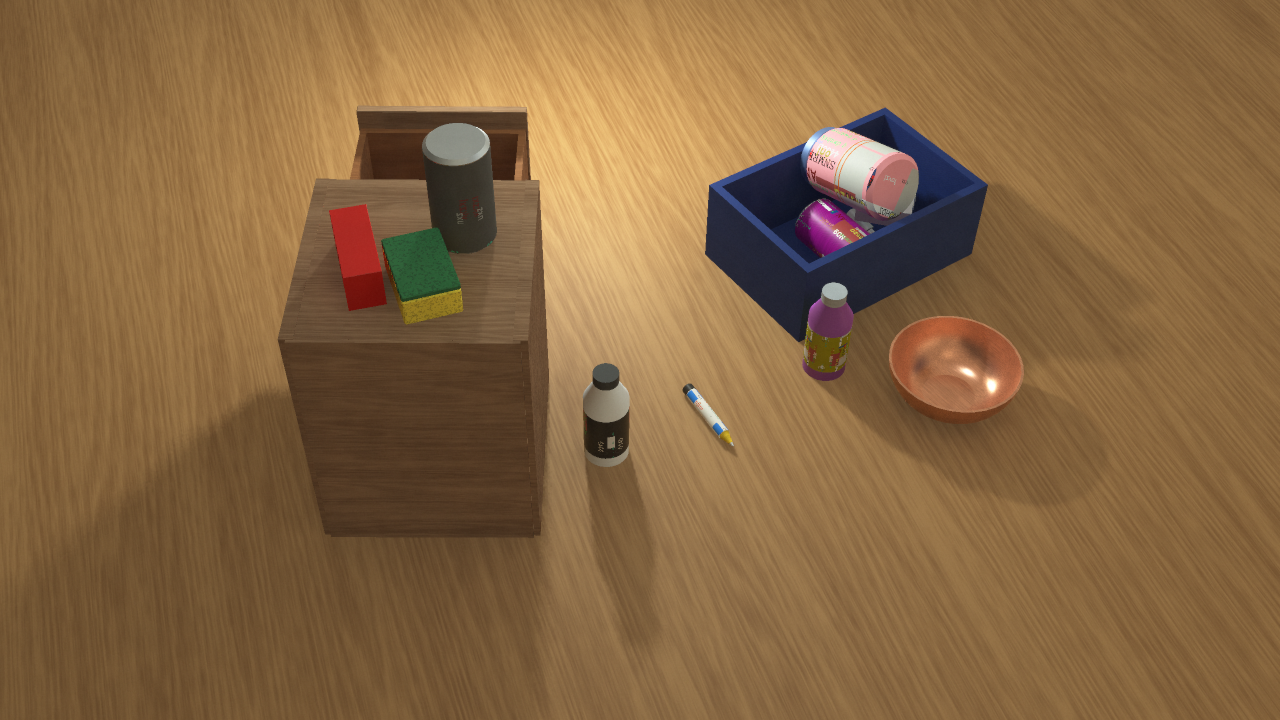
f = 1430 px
In three-dimensional space, how far apart are the block seen at x=358, y=257 and the bottle seen at x=606, y=417? 0.36 m
between the block seen at x=358, y=257 and the jar seen at x=860, y=172 which is further from camera The jar
Estimate the camera's range to the marker seen at x=707, y=413. 1.71 m
does the bottle seen at x=606, y=417 sit further than 3.4 m away from the lens No
